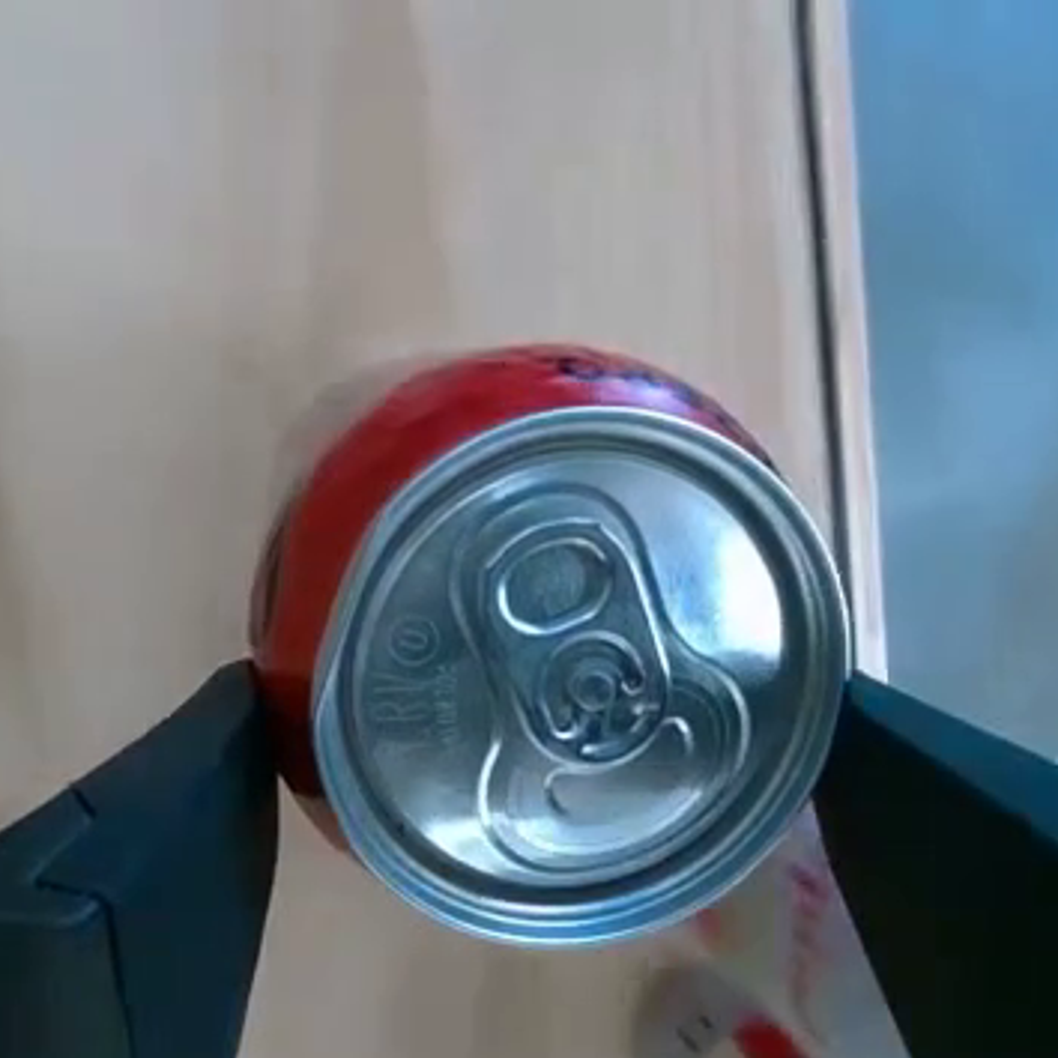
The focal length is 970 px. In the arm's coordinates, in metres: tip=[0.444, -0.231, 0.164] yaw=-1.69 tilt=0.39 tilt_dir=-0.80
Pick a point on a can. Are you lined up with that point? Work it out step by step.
Can: at (554, 617)
Spot straight below the gripper: (569, 705)
Gap right in the image ≈ -0.008 m
Gap up in the image ≈ 0.013 m
Image right, in the arm's axes = (cos(yaw), sin(yaw)) = (cos(-1.69), sin(-1.69)) = (-0.119, -0.993)
Image up, in the arm's axes = (-sin(yaw), cos(yaw)) = (0.993, -0.119)
Move = gap right × image right + gap up × image up = -0.008 × (-0.119, -0.993) + 0.013 × (0.993, -0.119) = (0.014, 0.006) m
New position = tip + move = (0.444, -0.231) + (0.014, 0.006) = (0.458, -0.225) m
Length of the move = √(0.014² + 0.006²) = 0.015 m
Lined up (within 0.02 m)? 0.015 < 0.02, so yes
